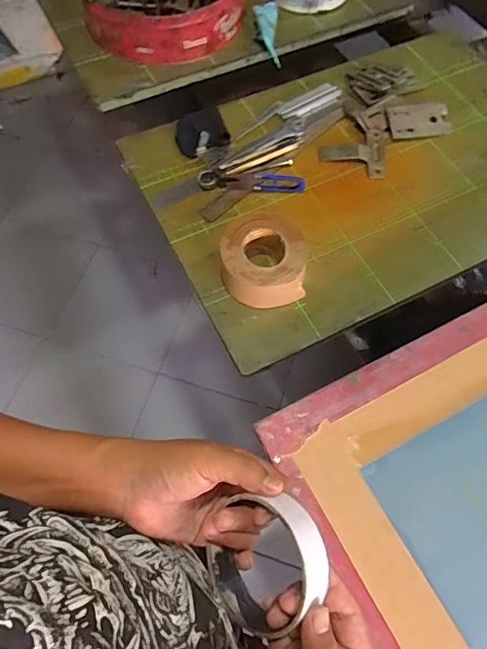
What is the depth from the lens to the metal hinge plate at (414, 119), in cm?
65.6
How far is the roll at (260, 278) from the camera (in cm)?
53.0
